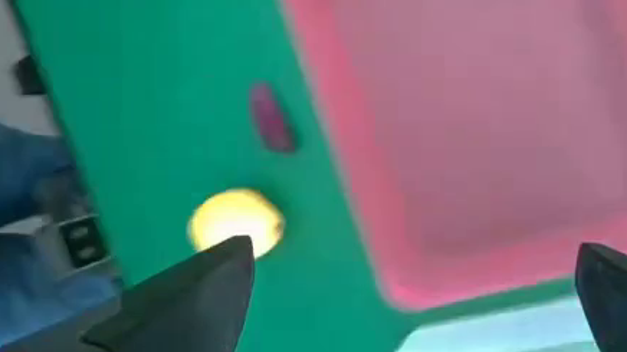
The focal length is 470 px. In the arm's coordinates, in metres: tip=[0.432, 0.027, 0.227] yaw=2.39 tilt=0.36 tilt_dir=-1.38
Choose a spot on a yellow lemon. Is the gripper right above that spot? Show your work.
Yellow lemon: pixel (236, 213)
Going straight down, the gripper lands at: (488, 159)
Offset right in the image ≈ -0.169 m
Offset up in the image ≈ -0.039 m
Image right, in the arm's axes = (cos(yaw), sin(yaw)) = (cos(2.39), sin(2.39)) = (-0.731, 0.683)
Image up, in the arm's axes = (-sin(yaw), cos(yaw)) = (-0.683, -0.731)
Move = offset right × image right + offset up × image up = -0.169 × (-0.731, 0.683) + (-0.039) × (-0.683, -0.731) = (0.150, -0.087) m
Target = tip + move = (0.432, 0.027) + (0.150, -0.087) = (0.582, -0.060) m
Length of the move = √(0.150² + (-0.087)²) = 0.173 m
Lined up (within 0.02 m)? 0.173 ≥ 0.02, so no
